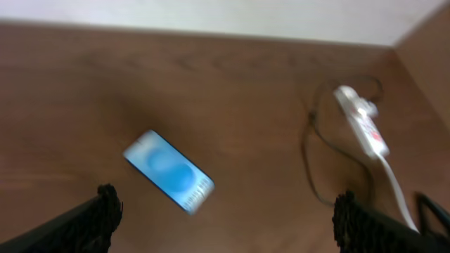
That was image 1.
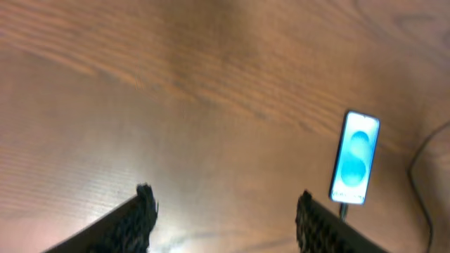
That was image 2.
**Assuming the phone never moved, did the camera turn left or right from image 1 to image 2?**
left

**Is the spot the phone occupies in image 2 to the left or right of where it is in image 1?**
right

